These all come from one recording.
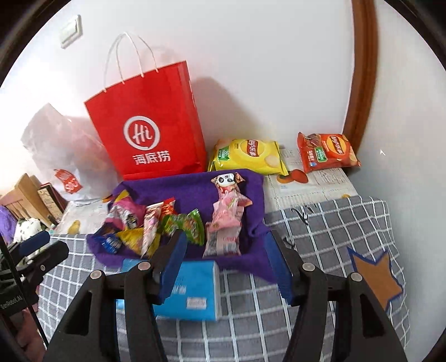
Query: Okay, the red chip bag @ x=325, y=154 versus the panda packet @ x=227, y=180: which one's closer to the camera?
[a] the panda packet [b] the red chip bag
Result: [a] the panda packet
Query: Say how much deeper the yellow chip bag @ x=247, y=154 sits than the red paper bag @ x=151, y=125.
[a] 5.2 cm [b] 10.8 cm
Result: [b] 10.8 cm
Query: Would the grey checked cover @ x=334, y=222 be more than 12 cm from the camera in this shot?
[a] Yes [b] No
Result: [a] Yes
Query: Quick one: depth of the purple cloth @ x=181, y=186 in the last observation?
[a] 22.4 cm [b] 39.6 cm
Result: [b] 39.6 cm
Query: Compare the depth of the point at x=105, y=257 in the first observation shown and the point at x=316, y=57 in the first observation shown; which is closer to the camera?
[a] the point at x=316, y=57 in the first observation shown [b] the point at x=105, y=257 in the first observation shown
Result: [b] the point at x=105, y=257 in the first observation shown
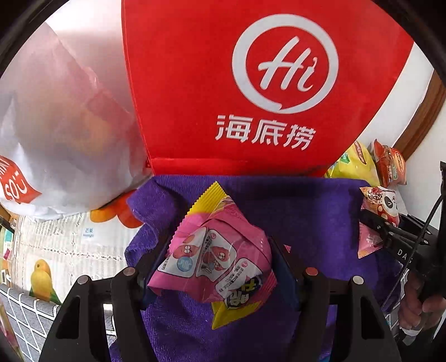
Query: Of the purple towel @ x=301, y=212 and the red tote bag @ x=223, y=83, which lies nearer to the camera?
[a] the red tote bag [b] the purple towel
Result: [a] the red tote bag
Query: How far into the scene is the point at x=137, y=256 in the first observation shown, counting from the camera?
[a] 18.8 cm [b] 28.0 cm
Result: [b] 28.0 cm
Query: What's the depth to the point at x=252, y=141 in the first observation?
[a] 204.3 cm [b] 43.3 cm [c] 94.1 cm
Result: [b] 43.3 cm
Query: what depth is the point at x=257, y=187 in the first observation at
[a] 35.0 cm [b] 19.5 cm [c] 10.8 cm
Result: [a] 35.0 cm
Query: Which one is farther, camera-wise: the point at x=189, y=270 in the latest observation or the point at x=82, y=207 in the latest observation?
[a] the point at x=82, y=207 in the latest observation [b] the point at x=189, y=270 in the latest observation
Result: [a] the point at x=82, y=207 in the latest observation
